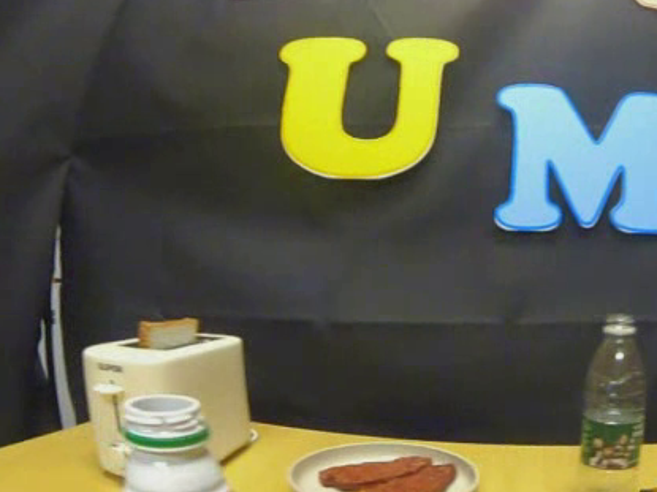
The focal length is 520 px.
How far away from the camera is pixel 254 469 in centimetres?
55.5

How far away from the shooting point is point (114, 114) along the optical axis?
0.937 metres

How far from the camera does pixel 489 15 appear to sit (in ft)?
2.519

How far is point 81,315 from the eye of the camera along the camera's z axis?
2.972 feet

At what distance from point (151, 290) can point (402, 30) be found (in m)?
0.640

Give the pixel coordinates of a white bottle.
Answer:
(176, 486)

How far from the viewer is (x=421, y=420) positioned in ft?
2.355

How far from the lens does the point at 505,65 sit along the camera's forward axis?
749 mm

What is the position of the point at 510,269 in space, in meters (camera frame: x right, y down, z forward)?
(0.259, 0.038, 0.708)

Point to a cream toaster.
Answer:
(171, 377)

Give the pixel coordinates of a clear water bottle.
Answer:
(611, 415)

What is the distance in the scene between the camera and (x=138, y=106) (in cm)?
92.1

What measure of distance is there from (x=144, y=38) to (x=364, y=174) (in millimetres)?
616

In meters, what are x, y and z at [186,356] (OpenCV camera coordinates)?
(-0.158, 0.125, 0.528)

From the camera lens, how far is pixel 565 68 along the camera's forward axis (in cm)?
72.1

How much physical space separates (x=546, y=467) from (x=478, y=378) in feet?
0.675

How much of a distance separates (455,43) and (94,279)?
0.776m
